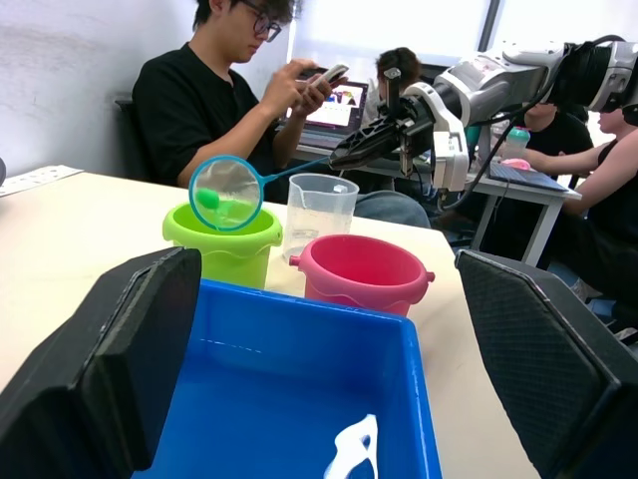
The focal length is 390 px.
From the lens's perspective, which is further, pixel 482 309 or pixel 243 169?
pixel 243 169

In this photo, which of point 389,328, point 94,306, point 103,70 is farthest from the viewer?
point 103,70

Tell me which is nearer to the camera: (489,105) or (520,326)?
(520,326)

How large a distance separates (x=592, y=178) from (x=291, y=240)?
1.00m

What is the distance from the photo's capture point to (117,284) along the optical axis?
0.227 ft

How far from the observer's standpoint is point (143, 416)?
62 mm

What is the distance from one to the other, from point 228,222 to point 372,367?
0.602ft

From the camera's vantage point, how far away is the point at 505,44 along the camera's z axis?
37.5 cm

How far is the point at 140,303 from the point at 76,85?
35.14 inches

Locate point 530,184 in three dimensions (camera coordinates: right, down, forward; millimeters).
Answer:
(609, -161, 1098)

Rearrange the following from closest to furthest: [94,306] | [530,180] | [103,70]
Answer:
1. [94,306]
2. [103,70]
3. [530,180]

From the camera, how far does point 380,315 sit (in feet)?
0.92

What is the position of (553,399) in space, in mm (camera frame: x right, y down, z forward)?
(39, 26, 63)

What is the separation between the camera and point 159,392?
6.9cm

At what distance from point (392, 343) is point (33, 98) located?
0.76m

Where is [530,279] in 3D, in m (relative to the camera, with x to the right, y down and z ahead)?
(0.041, 0.007, 0.073)

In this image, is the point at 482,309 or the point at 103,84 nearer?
the point at 482,309

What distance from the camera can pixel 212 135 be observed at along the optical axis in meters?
0.89

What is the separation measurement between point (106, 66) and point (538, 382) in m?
1.00

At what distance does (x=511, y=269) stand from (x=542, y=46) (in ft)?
1.26

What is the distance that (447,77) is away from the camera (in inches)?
14.93

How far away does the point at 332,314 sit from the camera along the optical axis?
0.28 meters

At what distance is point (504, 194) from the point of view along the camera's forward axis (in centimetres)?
110.2
